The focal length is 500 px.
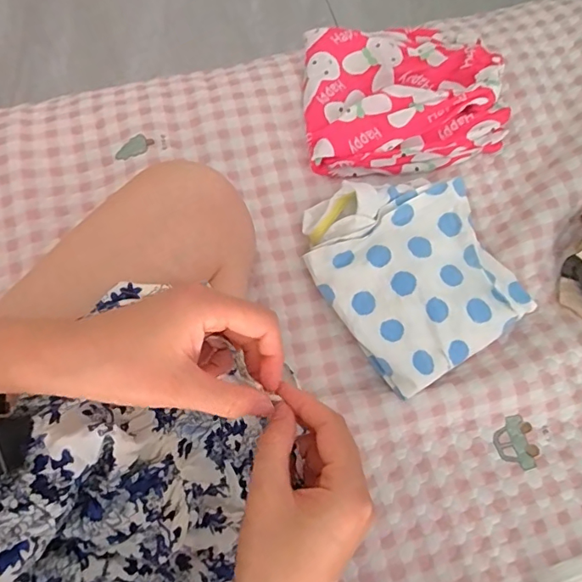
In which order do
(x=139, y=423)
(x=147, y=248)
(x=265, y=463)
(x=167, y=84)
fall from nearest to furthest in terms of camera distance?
(x=265, y=463) < (x=139, y=423) < (x=147, y=248) < (x=167, y=84)

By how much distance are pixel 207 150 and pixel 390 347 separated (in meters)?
0.276

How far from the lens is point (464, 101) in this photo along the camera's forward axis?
49.0cm

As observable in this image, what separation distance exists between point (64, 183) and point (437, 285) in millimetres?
385

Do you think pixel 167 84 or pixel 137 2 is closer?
pixel 167 84

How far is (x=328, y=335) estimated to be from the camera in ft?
1.575

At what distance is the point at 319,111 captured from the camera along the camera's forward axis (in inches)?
20.21

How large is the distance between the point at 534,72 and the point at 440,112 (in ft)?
0.524

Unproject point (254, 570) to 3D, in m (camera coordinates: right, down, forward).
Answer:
(-0.018, 0.139, 0.247)

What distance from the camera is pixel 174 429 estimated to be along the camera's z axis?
35.5 cm

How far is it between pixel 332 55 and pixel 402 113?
0.105 m

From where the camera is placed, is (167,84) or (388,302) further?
(167,84)

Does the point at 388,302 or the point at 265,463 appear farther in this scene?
the point at 388,302

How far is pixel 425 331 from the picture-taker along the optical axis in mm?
450

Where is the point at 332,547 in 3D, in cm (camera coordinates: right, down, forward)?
(2.1, 12.9, 25.1)

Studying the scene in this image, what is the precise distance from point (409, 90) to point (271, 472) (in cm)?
40.5

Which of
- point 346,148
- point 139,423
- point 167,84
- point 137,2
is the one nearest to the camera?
point 139,423

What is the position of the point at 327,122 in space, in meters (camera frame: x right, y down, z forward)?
(0.036, -0.170, 0.505)

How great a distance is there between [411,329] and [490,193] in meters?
0.190

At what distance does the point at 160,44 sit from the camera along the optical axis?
1.176m

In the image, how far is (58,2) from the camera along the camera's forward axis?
47.85 inches

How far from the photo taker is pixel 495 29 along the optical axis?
0.602 meters

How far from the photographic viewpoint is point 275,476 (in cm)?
26.6
